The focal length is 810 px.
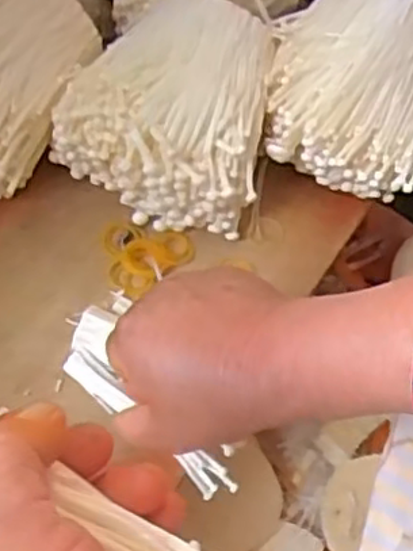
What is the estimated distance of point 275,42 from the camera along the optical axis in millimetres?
508

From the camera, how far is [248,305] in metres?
0.378

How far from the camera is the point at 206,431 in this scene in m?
0.373

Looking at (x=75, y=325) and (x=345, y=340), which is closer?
(x=345, y=340)

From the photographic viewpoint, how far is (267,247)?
517 mm

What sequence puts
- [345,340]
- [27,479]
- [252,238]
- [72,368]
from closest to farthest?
[27,479]
[345,340]
[72,368]
[252,238]

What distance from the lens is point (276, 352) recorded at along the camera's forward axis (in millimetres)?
351

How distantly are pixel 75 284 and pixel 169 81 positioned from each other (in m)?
0.128

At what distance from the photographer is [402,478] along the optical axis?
18.22 inches

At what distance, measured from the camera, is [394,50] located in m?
0.496

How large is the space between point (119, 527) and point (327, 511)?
320mm

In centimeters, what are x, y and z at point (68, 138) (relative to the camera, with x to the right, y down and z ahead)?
(-7.9, -7.7, 47.9)

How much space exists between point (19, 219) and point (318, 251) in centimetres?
18.8

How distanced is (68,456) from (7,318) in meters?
0.221

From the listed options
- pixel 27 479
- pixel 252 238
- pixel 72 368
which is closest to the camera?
pixel 27 479

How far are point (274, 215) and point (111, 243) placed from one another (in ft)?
0.350

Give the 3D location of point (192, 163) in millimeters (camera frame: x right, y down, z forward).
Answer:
(-8, -63, 473)

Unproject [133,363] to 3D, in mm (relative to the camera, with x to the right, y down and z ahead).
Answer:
(-35, 42, 383)

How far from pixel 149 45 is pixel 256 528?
307 millimetres

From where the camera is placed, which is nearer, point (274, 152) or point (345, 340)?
point (345, 340)

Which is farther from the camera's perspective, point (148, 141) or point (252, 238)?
point (252, 238)

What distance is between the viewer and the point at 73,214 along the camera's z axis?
506 mm

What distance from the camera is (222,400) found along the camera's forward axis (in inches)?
14.30
